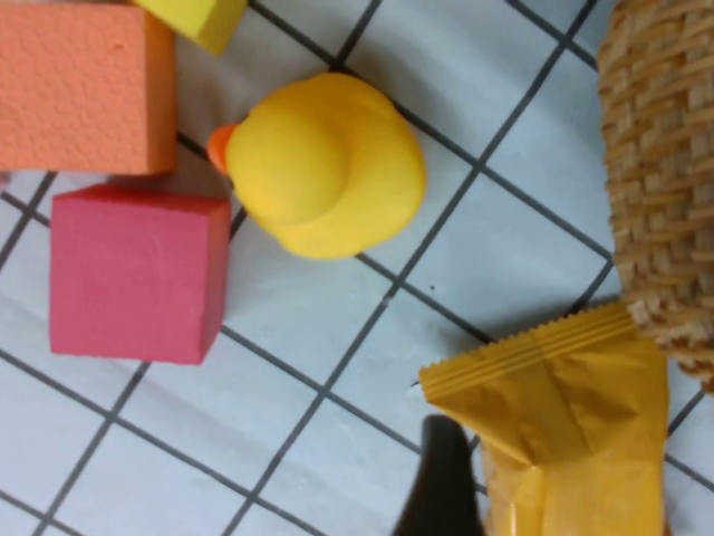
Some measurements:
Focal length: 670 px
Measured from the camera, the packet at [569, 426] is 7 inches away.
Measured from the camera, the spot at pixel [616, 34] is 7 inches away.
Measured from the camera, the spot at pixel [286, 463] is 8 inches away.
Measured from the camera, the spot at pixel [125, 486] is 8 inches away.
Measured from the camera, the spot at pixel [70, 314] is 6 inches away.
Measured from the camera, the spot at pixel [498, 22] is 8 inches away.
